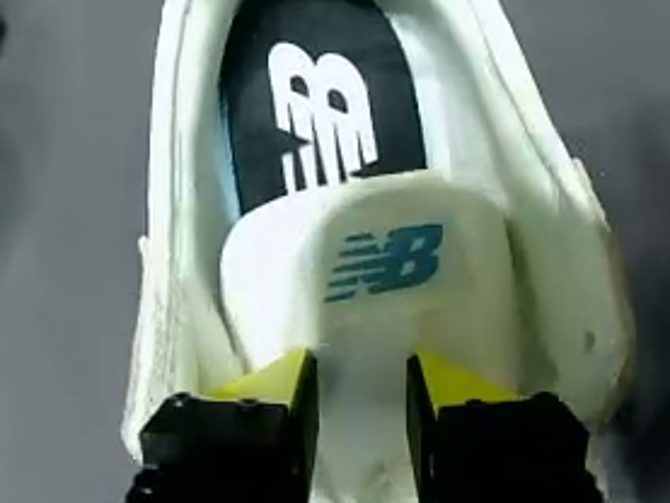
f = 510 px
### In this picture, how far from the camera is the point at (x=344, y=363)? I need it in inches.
4.6 inches.

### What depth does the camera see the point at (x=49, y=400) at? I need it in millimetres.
208 millimetres.

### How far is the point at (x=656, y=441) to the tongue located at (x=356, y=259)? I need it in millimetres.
168 millimetres.

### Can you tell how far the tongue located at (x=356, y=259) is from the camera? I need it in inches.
4.5 inches.

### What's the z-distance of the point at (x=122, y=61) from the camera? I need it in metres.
0.198 metres.

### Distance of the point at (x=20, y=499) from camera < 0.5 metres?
Yes.

